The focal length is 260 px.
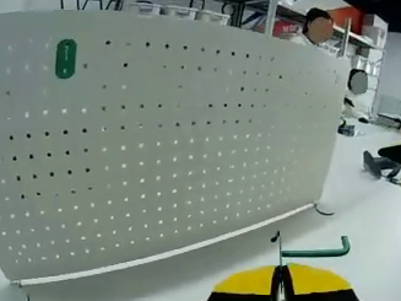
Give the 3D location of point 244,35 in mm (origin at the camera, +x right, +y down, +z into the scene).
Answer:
(58, -170, 353)

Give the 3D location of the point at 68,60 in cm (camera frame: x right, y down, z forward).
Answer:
(-16.3, -9.8, 26.4)

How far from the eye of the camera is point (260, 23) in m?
3.02

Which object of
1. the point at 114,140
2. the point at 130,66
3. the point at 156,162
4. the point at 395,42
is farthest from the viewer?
the point at 395,42

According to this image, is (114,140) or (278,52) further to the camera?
(278,52)

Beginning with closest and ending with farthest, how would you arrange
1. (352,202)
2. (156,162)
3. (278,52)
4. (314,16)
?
(156,162)
(278,52)
(352,202)
(314,16)

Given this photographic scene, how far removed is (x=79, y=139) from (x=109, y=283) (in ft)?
0.72

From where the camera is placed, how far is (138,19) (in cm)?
28.3

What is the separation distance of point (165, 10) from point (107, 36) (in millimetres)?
2022

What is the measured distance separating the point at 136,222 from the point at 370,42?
4660 millimetres

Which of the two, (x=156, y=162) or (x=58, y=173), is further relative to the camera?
(x=156, y=162)

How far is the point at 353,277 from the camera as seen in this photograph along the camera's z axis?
360 mm

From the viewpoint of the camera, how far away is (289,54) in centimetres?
40.3

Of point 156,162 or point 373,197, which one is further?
point 373,197

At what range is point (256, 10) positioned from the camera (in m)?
2.94

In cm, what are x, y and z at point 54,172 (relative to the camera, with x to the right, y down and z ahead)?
(-19.4, 2.8, 29.9)

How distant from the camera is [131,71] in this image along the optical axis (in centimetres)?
30.5

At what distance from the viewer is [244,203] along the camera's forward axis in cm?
47.7

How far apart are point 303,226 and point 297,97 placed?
0.28m

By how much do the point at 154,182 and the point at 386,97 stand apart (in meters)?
4.44

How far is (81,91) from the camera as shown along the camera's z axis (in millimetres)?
285

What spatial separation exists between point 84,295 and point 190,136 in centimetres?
29.7

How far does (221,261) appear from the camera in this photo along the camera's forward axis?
42.6cm
